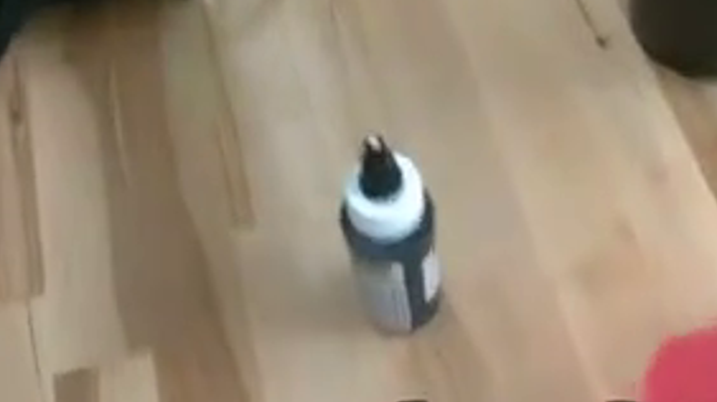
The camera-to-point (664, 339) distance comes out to 34 cm.
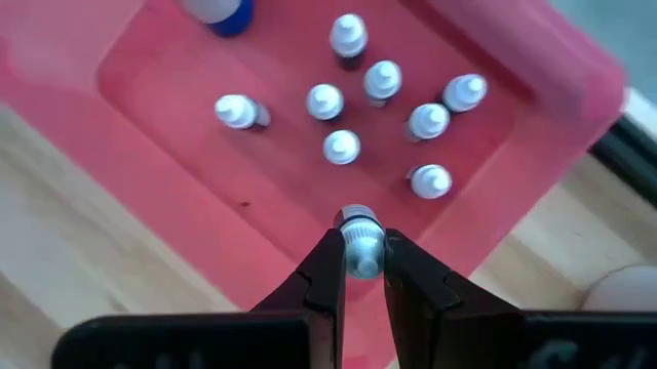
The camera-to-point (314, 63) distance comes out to 21 cm.
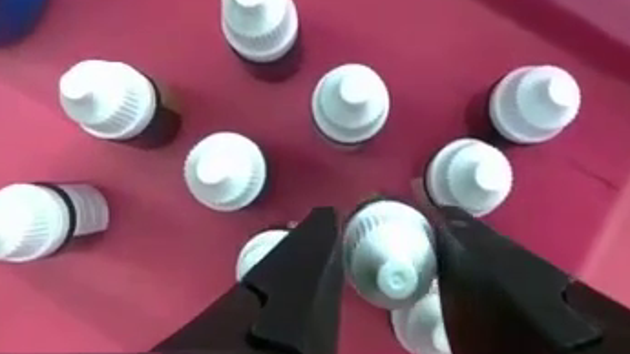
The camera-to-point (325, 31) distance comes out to 17 cm.
